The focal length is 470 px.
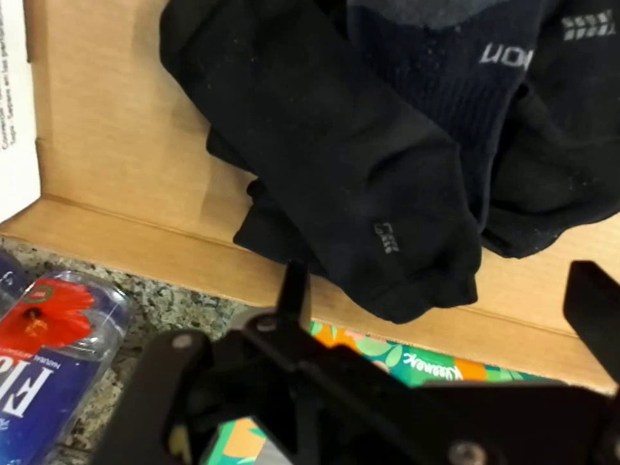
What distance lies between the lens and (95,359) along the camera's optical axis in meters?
0.309

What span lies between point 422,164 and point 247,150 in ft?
0.281

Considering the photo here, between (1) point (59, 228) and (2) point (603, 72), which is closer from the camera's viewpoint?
(2) point (603, 72)

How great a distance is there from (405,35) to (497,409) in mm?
146

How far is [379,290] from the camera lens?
0.823 ft

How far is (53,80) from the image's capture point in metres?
0.260

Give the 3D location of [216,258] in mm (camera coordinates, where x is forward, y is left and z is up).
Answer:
(298, 57, -16)

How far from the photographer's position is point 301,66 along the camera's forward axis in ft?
0.681

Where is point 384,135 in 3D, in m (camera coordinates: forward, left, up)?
(0.203, -0.032, 0.042)

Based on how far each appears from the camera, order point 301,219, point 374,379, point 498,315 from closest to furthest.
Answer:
point 374,379 → point 301,219 → point 498,315

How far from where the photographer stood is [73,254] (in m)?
0.277

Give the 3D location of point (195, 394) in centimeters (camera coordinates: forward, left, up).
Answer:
(10.1, 2.3, -3.4)

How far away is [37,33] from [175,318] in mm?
199

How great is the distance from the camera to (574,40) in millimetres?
177

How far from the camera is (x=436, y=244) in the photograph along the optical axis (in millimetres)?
224

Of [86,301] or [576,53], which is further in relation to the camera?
[86,301]

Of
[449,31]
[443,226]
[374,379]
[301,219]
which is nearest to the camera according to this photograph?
[374,379]

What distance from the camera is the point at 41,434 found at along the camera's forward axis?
10.38 inches

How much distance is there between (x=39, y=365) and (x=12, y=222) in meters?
0.081

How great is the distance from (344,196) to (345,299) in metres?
0.091

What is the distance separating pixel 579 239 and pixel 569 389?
0.701 ft

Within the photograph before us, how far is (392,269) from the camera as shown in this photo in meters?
0.242

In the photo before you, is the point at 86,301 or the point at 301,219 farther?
the point at 86,301
